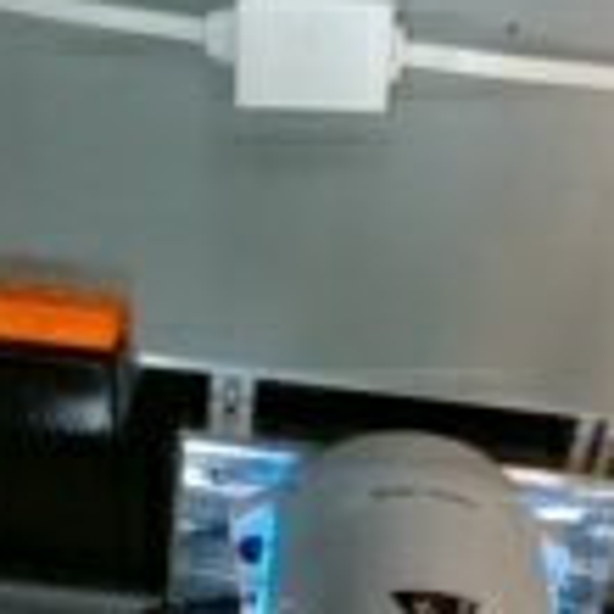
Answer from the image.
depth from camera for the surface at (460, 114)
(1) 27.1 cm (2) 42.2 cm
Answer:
(1) 27.1 cm
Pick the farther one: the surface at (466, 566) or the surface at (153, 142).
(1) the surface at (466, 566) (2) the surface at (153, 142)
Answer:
(1) the surface at (466, 566)
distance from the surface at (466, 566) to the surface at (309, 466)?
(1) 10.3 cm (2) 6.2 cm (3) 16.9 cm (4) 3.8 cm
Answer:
(1) 10.3 cm
